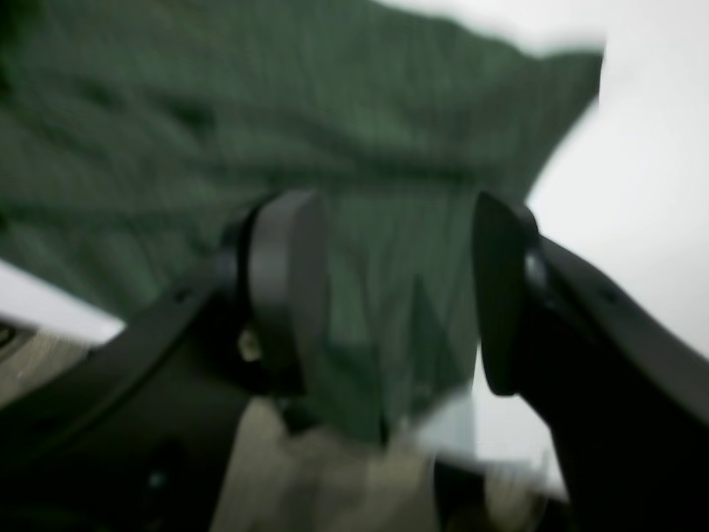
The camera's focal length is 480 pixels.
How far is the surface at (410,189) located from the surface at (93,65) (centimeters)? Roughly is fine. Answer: around 14 cm
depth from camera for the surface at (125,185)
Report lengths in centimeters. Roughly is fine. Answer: around 22 cm
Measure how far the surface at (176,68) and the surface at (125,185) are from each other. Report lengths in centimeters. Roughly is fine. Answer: around 5 cm
